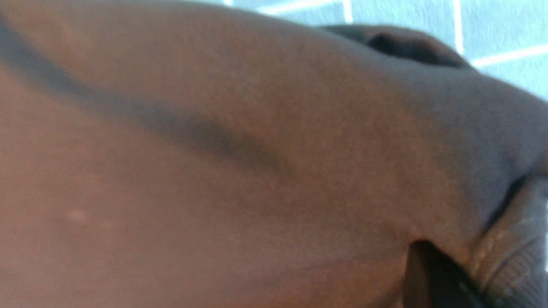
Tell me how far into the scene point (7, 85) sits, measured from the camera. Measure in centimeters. Roughly 17.2 cm from the viewpoint.
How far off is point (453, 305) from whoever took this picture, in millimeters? Roughly 82 mm from the viewpoint.
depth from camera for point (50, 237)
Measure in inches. That's 6.9 in.
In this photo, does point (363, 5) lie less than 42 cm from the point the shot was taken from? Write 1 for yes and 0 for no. 1
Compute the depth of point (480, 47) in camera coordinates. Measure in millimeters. About 199 mm.
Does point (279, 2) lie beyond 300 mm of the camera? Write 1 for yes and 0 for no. 0
